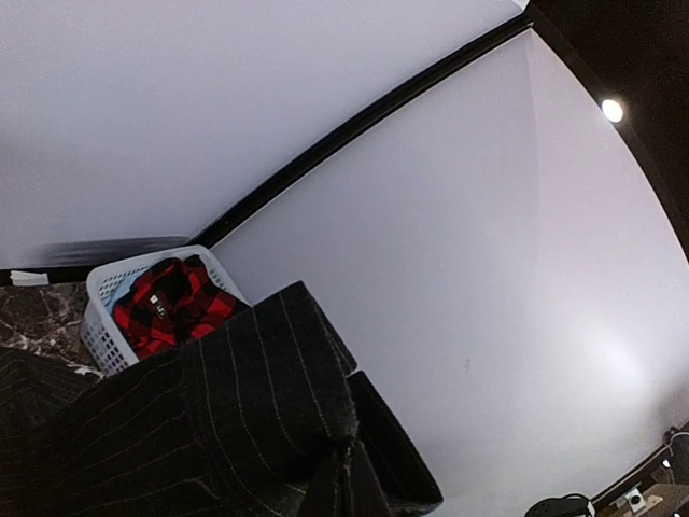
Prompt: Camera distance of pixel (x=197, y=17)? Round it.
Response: Approx. 27 centimetres

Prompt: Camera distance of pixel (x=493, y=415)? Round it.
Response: Approx. 66 centimetres

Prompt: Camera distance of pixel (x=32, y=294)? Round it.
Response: Approx. 37 centimetres

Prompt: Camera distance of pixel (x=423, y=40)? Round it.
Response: Approx. 55 centimetres

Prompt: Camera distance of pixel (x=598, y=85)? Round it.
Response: Approx. 183 centimetres

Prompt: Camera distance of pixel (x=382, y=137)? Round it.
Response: Approx. 70 centimetres

